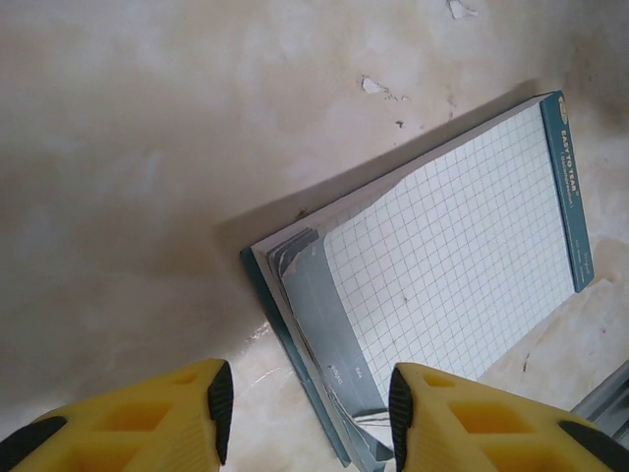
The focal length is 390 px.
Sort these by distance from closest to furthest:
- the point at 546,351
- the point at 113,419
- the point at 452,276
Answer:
the point at 113,419, the point at 452,276, the point at 546,351

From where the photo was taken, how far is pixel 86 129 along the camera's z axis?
97 mm

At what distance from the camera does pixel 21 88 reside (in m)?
0.09

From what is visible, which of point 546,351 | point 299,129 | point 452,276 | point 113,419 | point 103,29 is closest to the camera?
point 113,419

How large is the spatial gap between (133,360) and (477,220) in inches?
5.05

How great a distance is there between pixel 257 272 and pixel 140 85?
0.06 m

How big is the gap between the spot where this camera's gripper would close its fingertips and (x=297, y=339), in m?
0.03

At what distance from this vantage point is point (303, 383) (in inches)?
5.26

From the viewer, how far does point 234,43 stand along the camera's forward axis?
11.1 cm

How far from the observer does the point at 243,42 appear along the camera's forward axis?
0.367ft

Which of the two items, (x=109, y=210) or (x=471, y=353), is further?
(x=471, y=353)

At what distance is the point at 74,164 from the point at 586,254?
0.21 meters

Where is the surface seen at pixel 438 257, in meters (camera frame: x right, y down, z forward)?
(0.048, 0.007, 0.141)

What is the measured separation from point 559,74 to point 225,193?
16.8 cm

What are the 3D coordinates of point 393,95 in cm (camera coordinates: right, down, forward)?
(3.1, -5.1, 13.8)

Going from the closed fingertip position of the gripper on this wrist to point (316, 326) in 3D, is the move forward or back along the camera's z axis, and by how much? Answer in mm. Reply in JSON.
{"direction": "forward", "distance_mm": 24}

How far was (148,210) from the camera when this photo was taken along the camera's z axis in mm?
106

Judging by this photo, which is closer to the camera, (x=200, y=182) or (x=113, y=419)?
(x=113, y=419)

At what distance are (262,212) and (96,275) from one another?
0.162 ft

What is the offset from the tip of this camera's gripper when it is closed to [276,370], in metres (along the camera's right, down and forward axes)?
(-0.011, 0.009, 0.035)

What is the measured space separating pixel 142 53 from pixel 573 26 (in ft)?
0.63

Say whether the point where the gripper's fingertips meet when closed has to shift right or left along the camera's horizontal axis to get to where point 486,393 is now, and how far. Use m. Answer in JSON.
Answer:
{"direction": "right", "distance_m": 0.034}

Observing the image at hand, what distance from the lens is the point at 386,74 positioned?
13.6cm

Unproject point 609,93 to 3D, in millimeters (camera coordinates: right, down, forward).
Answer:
(157, -76, 199)

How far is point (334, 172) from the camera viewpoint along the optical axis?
0.428 ft

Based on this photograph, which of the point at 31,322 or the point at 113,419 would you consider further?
the point at 31,322

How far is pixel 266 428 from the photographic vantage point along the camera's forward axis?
0.13m
